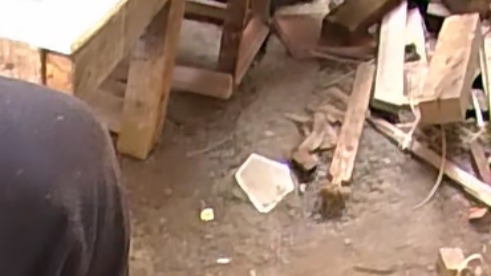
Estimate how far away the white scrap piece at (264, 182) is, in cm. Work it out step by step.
Opposite edges: (246, 159), (283, 199)
Real size ~ 7.5 cm
Apparent size = sqrt((283 - 246)**2 + (199 - 159)**2) = 54 px
Focal length ~ 780 px
Depth = focal length * real size / apparent size = 780 * 7.5 / 54 = 108.3 cm
